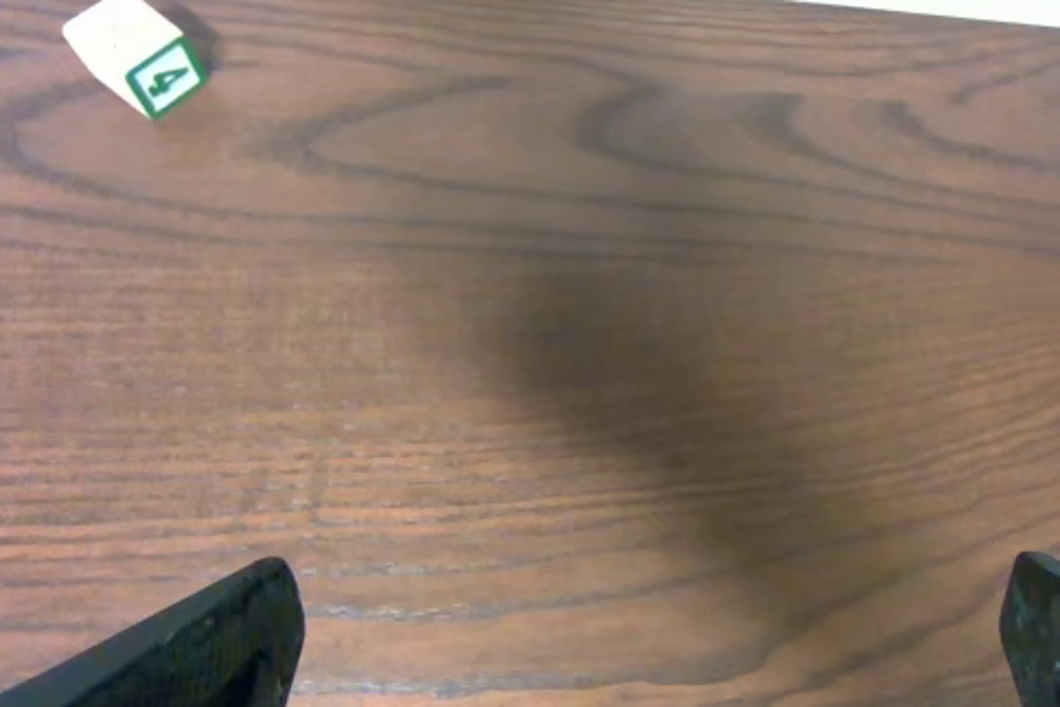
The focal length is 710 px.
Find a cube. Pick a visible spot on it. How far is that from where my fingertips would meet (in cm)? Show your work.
Where the fingertips would meet: pixel (636, 619), depth ≈ 9.5 cm
Cube: pixel (134, 51), depth ≈ 27.0 cm
Ahead = object depth − fingertip depth = 27.0 − 9.5 = 17.5 cm
Right of the fingertips ≈ -19.3 cm
Down from the fingertips ≈ -15.3 cm
Distance = √(ahead² + right² + down²) = √(17.5² + (-19.3)² + (-15.3)²) = 30.2 cm
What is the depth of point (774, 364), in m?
0.320
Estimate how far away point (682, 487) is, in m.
0.294
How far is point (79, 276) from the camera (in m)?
0.269
